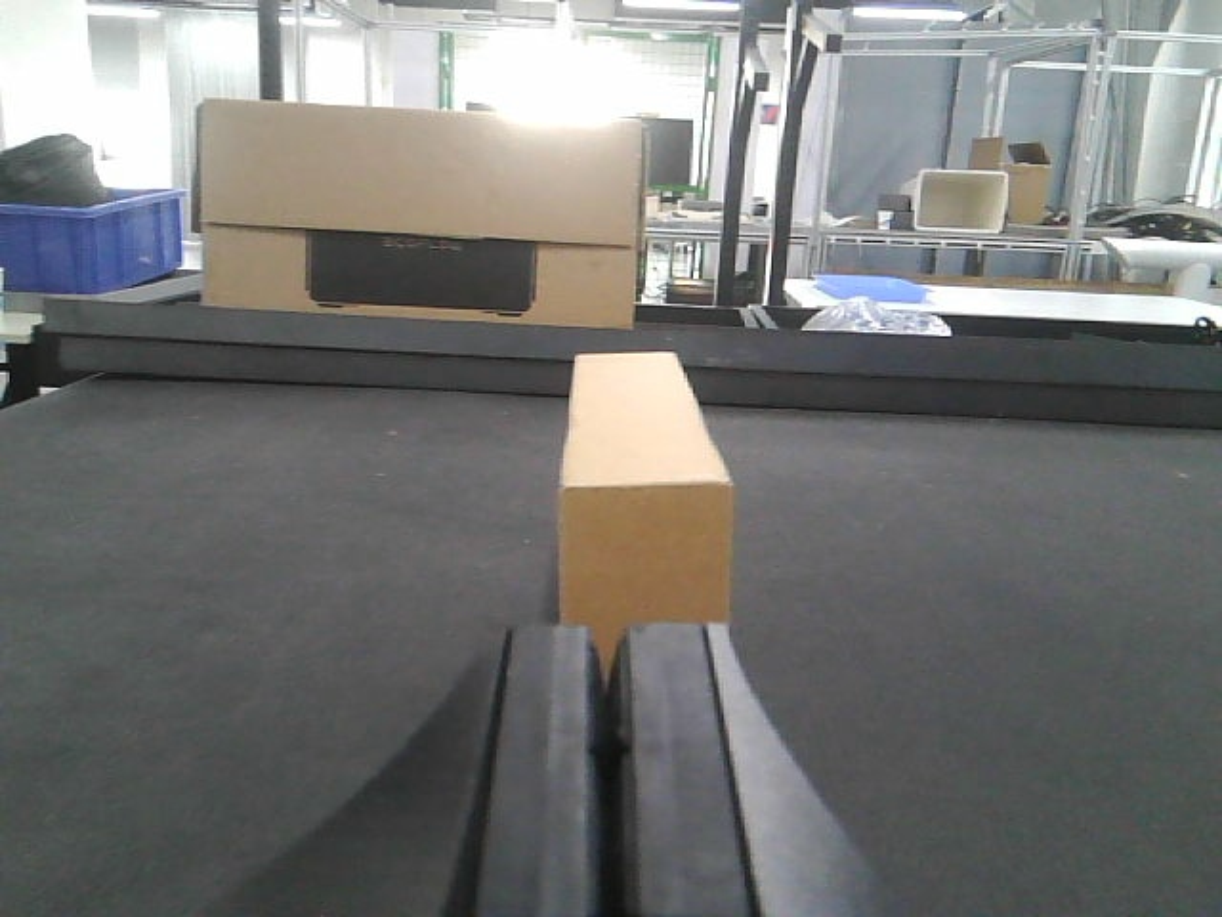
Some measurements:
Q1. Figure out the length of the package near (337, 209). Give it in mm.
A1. 462 mm.

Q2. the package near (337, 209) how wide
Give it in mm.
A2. 214 mm.

